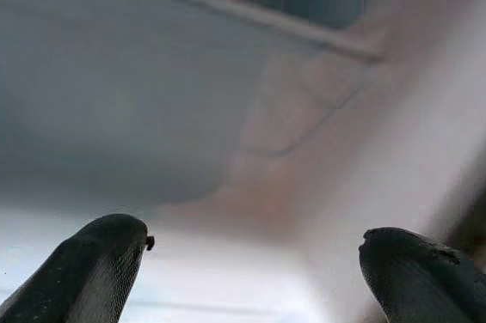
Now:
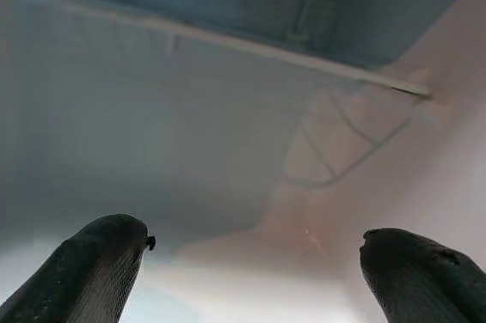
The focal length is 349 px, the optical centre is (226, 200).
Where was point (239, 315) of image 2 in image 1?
[197, 283]
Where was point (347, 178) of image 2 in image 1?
[305, 146]
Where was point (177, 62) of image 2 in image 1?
[127, 19]
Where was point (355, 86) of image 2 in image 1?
[312, 51]
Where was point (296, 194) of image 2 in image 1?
[255, 164]
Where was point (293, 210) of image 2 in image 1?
[252, 180]
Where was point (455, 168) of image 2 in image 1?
[406, 128]
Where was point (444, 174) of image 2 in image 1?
[395, 135]
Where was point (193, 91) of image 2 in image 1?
[146, 53]
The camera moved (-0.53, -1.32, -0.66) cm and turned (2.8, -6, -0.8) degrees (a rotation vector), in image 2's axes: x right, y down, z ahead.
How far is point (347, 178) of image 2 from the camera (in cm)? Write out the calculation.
Same point in image 1: (305, 146)
Lens distortion: small
With the camera's turn undone = (305, 146) rotated by (-2.8, 6, 0.8) degrees = (345, 163)
Disparity in y = 163 - 178 = -15 px
Pixels from centre = 163 - 200 = -37 px
Depth = (focal length * move down - pixels from centre * move ahead) / disparity = (349 * (-1.32) - (-37) * (-0.66)) / (-15) = (-460.68 - 24.42) / (-15) = -485.1 / (-15) = 32.3 cm
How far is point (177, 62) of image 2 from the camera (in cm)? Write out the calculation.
Same point in image 1: (127, 19)
Lens distortion: small
With the camera's turn undone = (127, 19) rotated by (-2.8, 6, 0.8) degrees = (170, 43)
Disparity in y = 43 - 62 = -19 px
Pixels from centre = 43 - 200 = -157 px
Depth = (focal length * move down - pixels from centre * move ahead) / disparity = (349 * (-1.32) - (-157) * (-0.66)) / (-19) = (-460.68 - 103.62) / (-19) = -564.3 / (-19) = 29.7 cm
